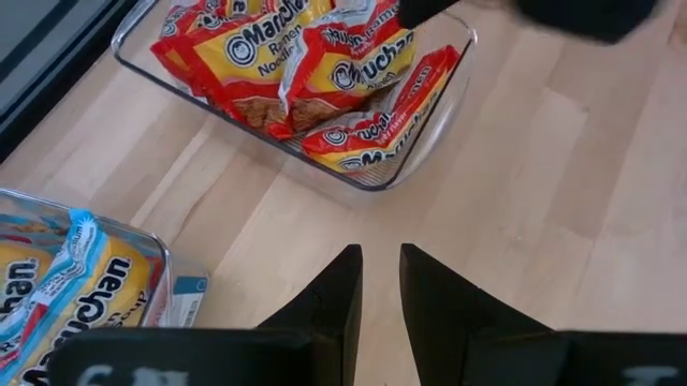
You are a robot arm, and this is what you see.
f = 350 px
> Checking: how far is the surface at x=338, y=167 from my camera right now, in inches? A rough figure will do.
~9 inches
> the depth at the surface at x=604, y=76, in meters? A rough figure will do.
~0.36 meters
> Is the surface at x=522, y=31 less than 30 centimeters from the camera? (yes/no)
No
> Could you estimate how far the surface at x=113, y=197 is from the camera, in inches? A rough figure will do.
~13 inches
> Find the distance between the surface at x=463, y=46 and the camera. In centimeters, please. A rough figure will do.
~37 centimeters
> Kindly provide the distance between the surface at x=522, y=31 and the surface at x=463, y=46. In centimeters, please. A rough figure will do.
~7 centimeters
